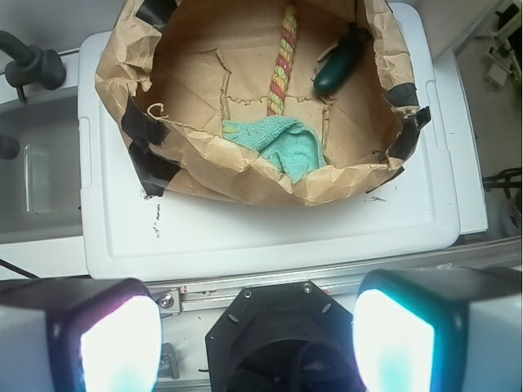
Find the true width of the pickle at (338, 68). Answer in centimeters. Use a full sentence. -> The pickle at (338, 68) is approximately 3.2 cm in width.
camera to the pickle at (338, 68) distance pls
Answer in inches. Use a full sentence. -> From the viewpoint of this photo, the pickle at (338, 68) is 10.9 in away.
